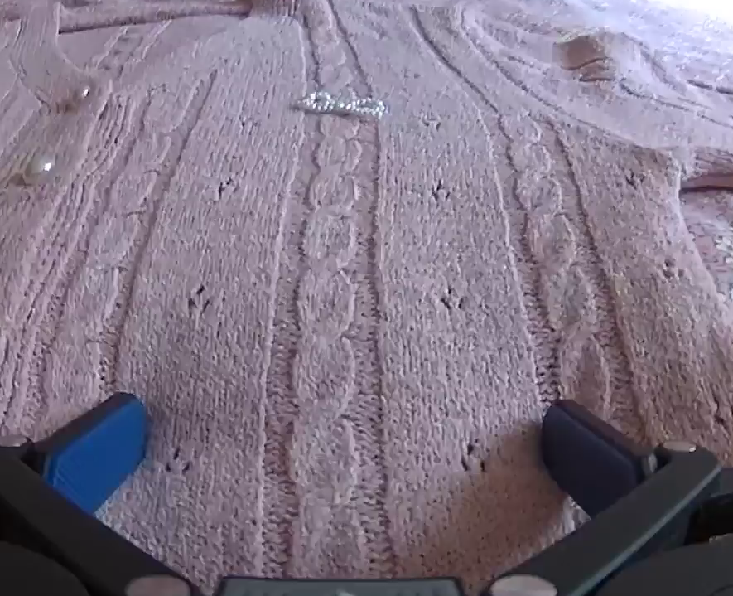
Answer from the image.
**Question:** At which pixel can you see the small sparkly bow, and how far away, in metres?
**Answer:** (341, 105), 0.236 m

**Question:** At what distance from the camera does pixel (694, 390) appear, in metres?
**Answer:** 0.132

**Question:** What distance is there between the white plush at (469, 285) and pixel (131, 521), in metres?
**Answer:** white plush not found

